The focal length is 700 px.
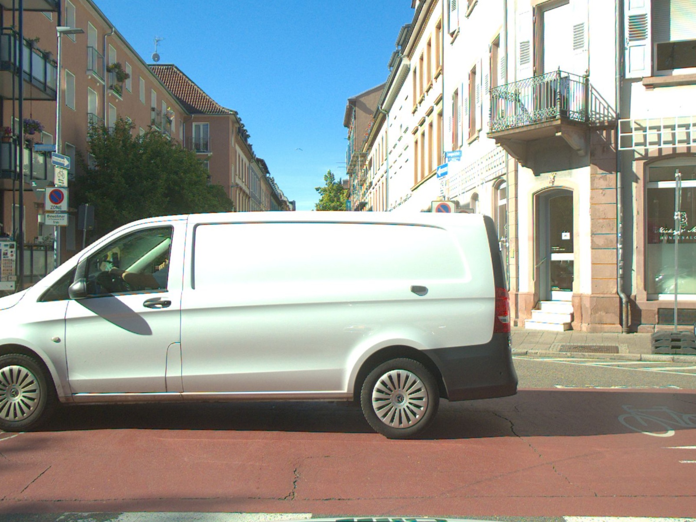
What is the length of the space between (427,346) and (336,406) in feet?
3.02

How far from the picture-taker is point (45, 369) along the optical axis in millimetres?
6191

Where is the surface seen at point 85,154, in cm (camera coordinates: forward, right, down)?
(3084, -1148, -447)

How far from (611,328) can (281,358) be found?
1057 cm

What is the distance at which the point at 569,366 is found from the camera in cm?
1027

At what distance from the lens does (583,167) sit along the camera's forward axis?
15.1m

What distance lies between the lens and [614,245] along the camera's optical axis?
14674 millimetres

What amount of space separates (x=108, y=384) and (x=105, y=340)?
37cm

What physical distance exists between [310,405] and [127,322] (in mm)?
1760

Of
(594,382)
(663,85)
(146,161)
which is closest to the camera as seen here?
(594,382)

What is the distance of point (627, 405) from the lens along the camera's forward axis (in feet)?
23.3

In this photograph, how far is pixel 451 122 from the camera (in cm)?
2473

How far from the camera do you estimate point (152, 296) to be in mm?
6147

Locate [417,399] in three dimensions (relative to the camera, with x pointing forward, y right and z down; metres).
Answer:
(5.86, 0.58, 1.10)

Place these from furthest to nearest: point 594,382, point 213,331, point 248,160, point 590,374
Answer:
point 248,160 → point 590,374 → point 594,382 → point 213,331

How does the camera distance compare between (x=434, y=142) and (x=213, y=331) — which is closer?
(x=213, y=331)

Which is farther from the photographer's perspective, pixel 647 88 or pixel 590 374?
pixel 647 88

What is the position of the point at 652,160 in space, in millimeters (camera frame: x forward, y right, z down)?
(14554, 6339, -1999)

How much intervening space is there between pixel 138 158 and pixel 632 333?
70.5ft

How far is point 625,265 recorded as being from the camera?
14.7 meters

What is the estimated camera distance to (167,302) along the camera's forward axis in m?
6.11

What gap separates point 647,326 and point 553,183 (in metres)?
3.57

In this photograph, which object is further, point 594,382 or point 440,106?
point 440,106
